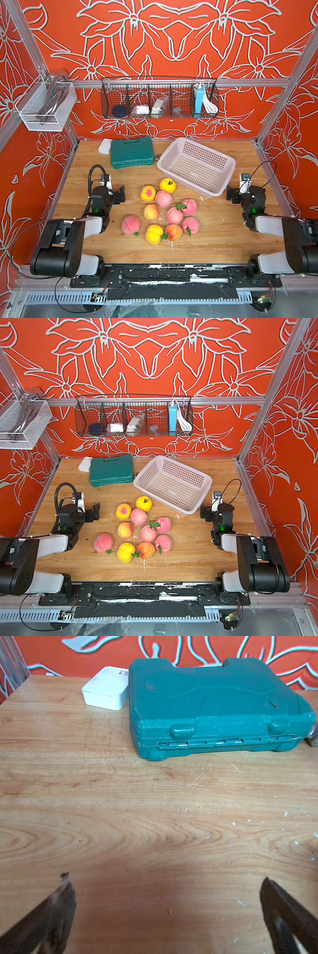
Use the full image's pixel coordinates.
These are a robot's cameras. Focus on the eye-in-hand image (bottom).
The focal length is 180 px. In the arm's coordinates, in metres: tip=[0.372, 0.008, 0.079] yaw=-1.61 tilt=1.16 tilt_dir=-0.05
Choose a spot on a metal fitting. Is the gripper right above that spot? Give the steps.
Metal fitting: at (317, 736)
Where the gripper would land: (159, 909)
Gap right in the picture ≈ 0.227 m
Gap up in the picture ≈ 0.198 m
Picture right, in the arm's axes = (cos(yaw), sin(yaw)) = (cos(-1.61), sin(-1.61)) = (-0.039, -0.999)
Picture up, in the arm's axes = (-sin(yaw), cos(yaw)) = (0.999, -0.039)
Move = gap right × picture right + gap up × picture up = 0.227 × (-0.039, -0.999) + 0.198 × (0.999, -0.039) = (0.189, -0.234) m
Target = tip + move = (0.372, 0.008) + (0.189, -0.234) = (0.561, -0.226) m
Distance to move = √(0.189² + (-0.234)²) = 0.301 m
Lined up (within 0.02 m)? 0.301 ≥ 0.02, so no
